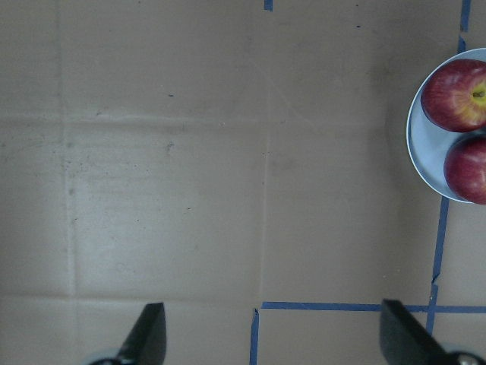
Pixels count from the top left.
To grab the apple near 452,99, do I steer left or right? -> right
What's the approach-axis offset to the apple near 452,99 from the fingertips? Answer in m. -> 0.214
